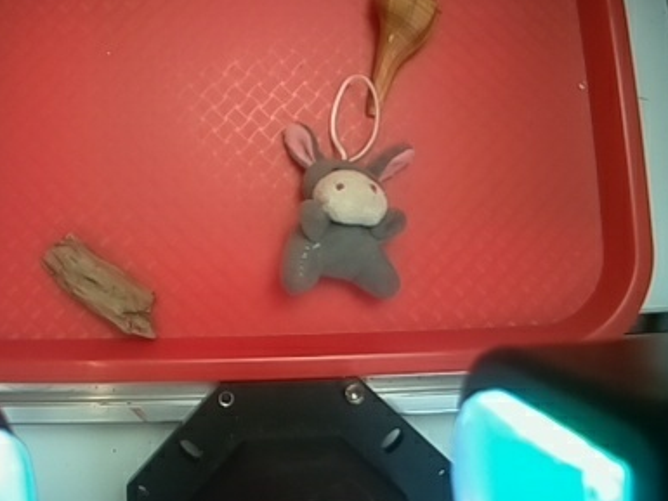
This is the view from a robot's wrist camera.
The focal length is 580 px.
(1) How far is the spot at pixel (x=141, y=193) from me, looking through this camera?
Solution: The image puts the spot at pixel (x=141, y=193) at a depth of 270 millimetres.
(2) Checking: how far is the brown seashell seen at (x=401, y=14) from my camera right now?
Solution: The brown seashell seen at (x=401, y=14) appears at a camera distance of 271 millimetres.
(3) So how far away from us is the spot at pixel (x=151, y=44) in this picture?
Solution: Looking through the camera, the spot at pixel (x=151, y=44) is about 272 millimetres away.
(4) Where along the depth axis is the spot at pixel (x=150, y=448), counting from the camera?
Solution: The camera sees the spot at pixel (x=150, y=448) at a depth of 271 millimetres.
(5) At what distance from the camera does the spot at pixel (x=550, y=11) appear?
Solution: The spot at pixel (x=550, y=11) has a depth from the camera of 305 millimetres.
